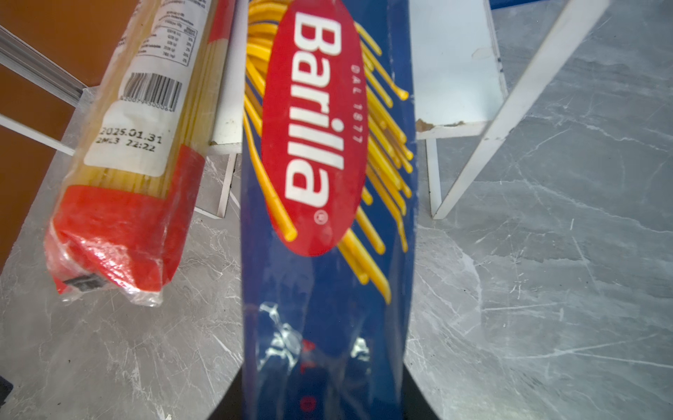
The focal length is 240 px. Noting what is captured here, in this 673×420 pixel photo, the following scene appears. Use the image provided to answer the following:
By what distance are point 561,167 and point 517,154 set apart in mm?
42

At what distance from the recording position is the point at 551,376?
205 mm

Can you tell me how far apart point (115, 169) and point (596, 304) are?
37.4 cm

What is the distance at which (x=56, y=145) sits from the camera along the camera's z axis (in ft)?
0.538

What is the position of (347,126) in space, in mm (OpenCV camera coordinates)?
(6, -22, 73)

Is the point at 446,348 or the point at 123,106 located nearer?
the point at 123,106

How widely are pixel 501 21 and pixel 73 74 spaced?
0.837 meters

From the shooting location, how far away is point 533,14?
1.051ft

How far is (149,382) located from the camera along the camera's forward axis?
285mm

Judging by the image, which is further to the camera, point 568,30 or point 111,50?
point 111,50

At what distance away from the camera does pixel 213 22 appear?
0.552ft

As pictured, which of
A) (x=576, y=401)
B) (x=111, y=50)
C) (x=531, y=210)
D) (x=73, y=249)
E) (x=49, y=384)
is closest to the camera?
(x=73, y=249)

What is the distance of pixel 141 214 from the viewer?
117 mm

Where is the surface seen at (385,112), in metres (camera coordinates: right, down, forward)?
(0.019, -0.028, 0.078)

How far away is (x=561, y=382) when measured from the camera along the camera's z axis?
0.202 meters

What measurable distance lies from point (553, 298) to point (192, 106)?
0.334 meters

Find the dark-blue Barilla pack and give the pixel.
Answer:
[328,273]

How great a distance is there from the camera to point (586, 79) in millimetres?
277
